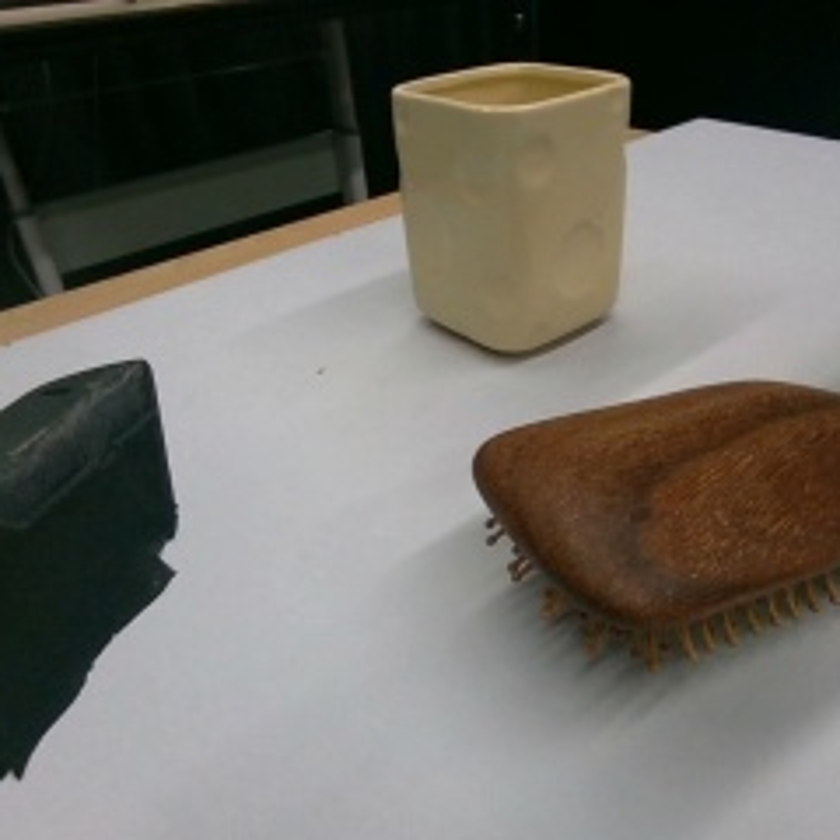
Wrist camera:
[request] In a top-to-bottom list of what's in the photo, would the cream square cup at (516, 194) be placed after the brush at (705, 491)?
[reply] No.
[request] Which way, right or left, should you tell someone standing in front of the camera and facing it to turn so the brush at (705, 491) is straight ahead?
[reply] Left.
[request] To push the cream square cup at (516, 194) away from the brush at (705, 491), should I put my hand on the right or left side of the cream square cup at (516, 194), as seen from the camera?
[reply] Right.
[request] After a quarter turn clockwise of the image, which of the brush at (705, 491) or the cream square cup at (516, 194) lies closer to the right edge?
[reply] The cream square cup.
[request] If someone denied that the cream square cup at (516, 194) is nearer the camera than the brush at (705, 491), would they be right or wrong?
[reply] Right.
